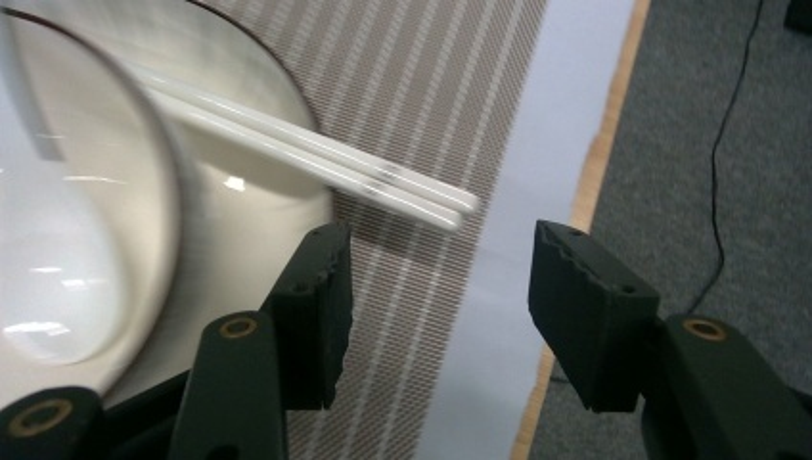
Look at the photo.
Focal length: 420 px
So how far is the bowl at [85, 213] from the chopsticks at [316, 156]? Measure in centimeters.

about 9.2 cm

From this vantage point, how far off is the bowl at [85, 213]? Measure in centimeters.

about 15.3 cm

the chopsticks at [316, 156] how wide
Measure in centimeters.

about 1.3 cm

Checking: how far is the chopsticks at [316, 156] from my camera right now? Measure in centimeters.

about 13.8 cm

